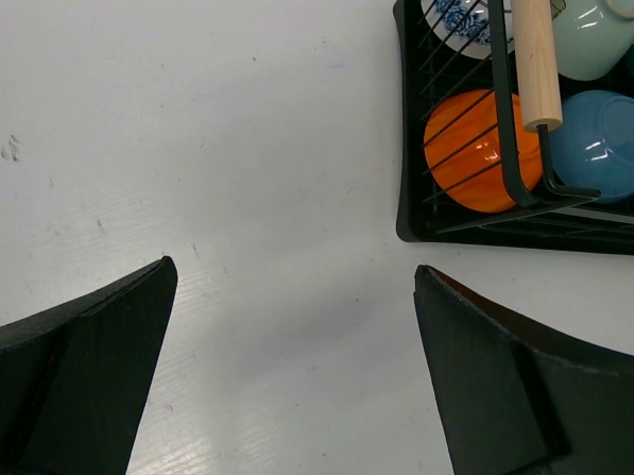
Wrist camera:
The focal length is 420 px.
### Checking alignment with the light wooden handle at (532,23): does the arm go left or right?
Confirmed: right.

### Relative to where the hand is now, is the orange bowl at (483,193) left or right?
Should be right.

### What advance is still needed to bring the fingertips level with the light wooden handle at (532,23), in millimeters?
137 mm from the fingertips.

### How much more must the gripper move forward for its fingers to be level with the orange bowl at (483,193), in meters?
Roughly 0.169 m.

